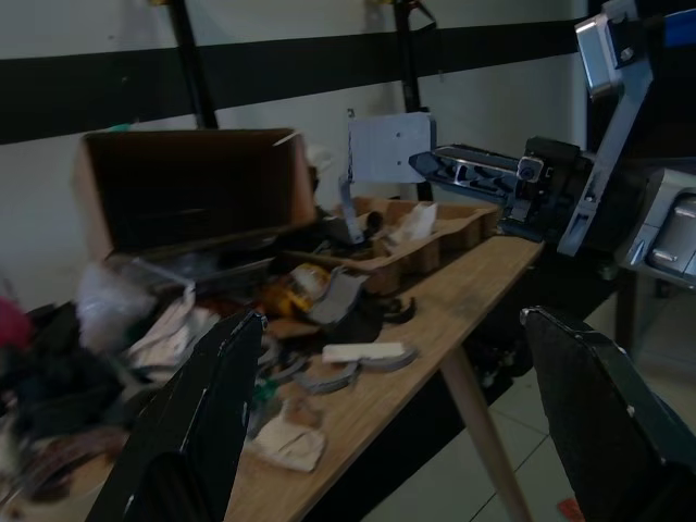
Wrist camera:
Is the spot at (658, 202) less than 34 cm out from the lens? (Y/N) Y
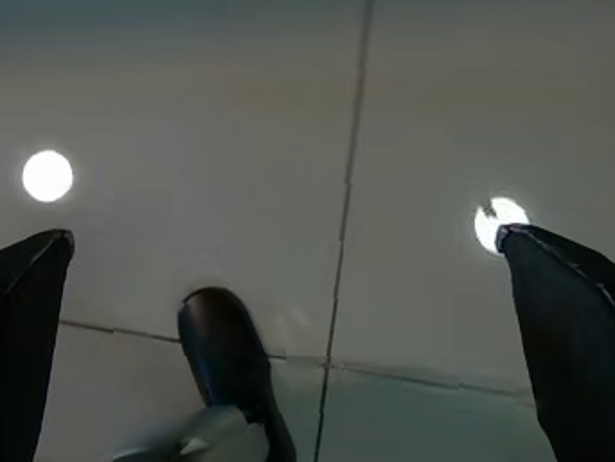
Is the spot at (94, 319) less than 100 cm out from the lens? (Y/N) Y
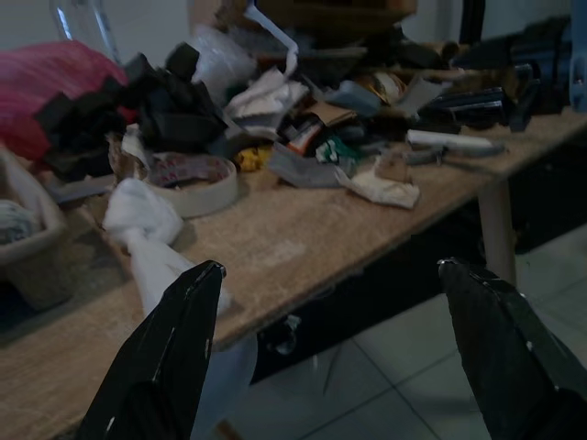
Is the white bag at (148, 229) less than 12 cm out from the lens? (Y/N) N
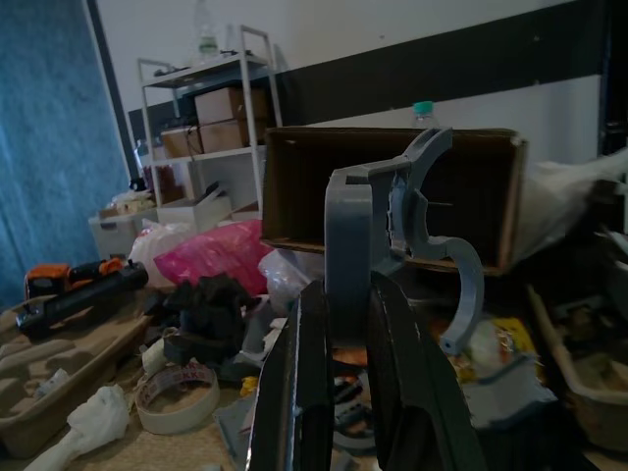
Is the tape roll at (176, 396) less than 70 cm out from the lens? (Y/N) Y
